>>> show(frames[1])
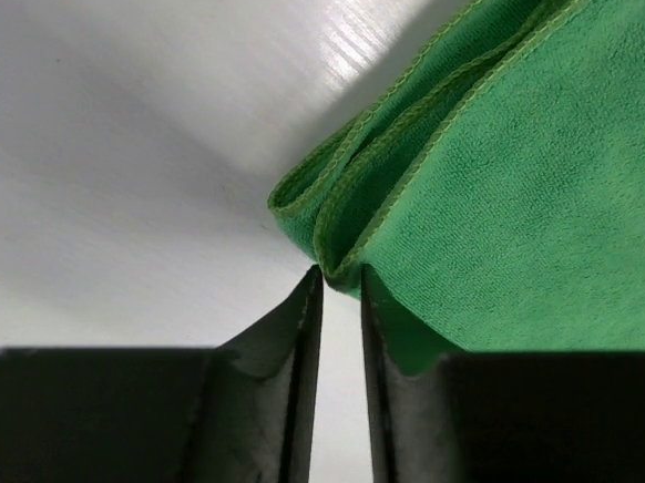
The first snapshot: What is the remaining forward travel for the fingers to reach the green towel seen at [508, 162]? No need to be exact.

3 cm

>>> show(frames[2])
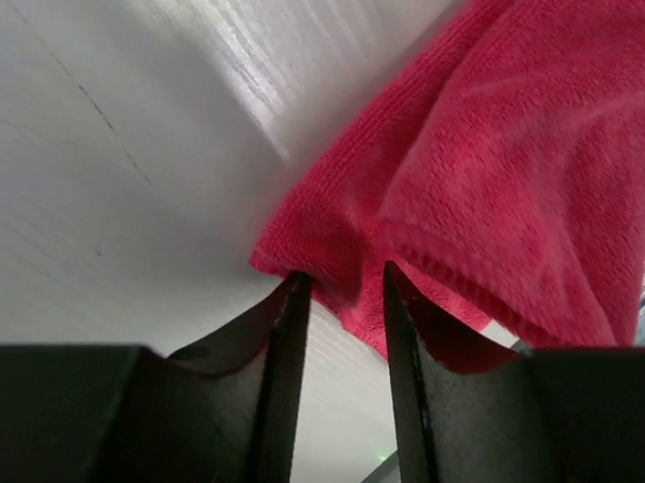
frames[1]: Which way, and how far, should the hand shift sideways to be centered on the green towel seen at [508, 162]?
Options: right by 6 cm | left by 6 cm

right by 6 cm

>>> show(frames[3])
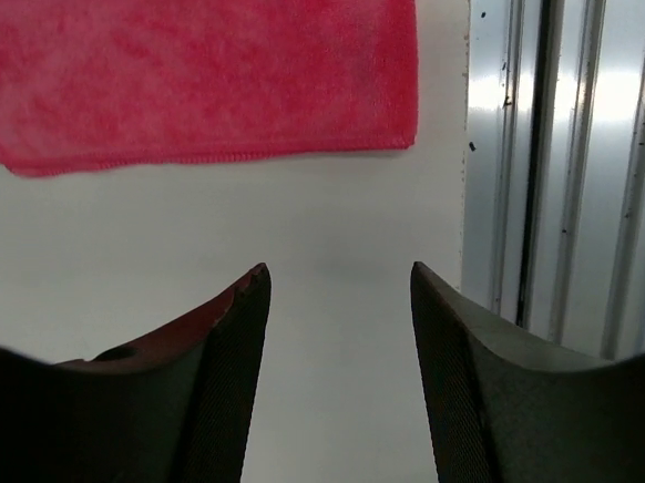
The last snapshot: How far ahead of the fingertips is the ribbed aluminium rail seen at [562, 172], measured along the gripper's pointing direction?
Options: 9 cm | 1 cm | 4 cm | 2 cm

9 cm

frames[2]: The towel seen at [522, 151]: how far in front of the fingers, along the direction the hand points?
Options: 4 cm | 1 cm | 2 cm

2 cm

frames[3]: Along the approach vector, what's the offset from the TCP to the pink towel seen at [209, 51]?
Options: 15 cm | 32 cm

15 cm

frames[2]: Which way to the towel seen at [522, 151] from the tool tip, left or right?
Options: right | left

right

